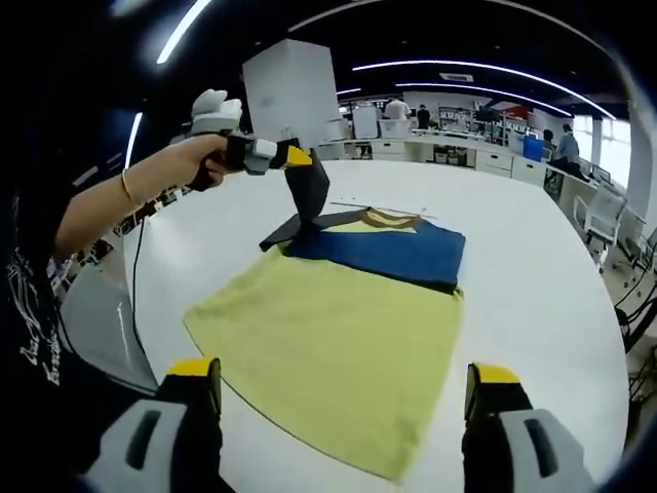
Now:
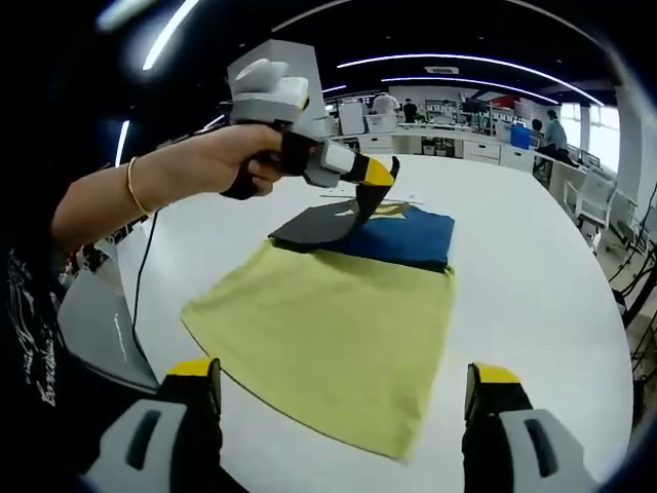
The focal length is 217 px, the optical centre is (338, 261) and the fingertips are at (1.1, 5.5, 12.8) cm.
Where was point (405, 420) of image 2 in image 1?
[404, 444]
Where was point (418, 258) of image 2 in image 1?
[427, 277]
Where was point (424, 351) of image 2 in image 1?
[428, 376]
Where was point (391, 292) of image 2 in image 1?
[398, 311]
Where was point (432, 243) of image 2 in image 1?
[442, 262]
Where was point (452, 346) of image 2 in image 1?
[456, 371]
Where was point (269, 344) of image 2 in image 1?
[271, 357]
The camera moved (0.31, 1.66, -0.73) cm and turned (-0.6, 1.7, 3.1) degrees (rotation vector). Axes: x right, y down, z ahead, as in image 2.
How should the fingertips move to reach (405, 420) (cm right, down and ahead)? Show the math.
Match in image 1: (404, 444)
Lens distortion: too large to triangulate
Depth ≈ 14.1 cm
Right of the camera ≈ 5.6 cm
Down from the camera ≈ 13.5 cm
From the fingertips = (right, down, depth) - fingertips = (5.6, 13.5, 14.1) - (1.1, 5.5, 12.8) = (4.5, 8.0, 1.3) cm
Between the fingers? no
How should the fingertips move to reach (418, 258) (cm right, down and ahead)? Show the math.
Match in image 1: (427, 277)
Lens distortion: too large to triangulate
Depth ≈ 29.7 cm
Right of the camera ≈ 11.4 cm
Down from the camera ≈ -0.5 cm
From the fingertips = (right, down, depth) - fingertips = (11.4, -0.5, 29.7) - (1.1, 5.5, 12.8) = (10.3, -6.0, 16.9) cm
Between the fingers? no
